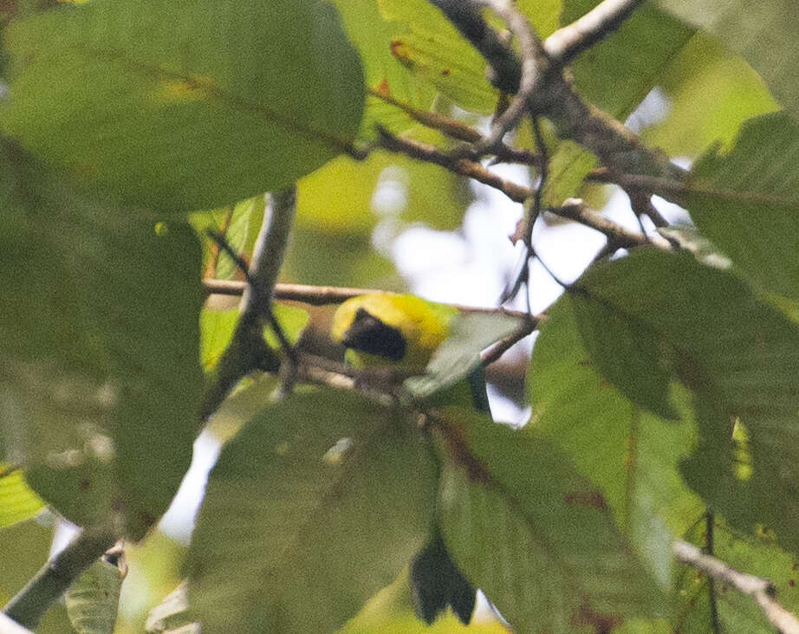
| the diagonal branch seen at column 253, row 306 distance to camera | 63.4 centimeters |
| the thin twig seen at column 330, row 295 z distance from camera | 78.5 centimeters |
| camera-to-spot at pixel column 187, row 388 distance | 56.4 centimeters |
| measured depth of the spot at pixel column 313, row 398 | 59.0 centimeters |
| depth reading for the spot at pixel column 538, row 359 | 62.4 centimeters |
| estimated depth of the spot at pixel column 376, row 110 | 68.0 centimeters |
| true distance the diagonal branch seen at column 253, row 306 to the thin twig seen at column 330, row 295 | 15.4 centimeters |
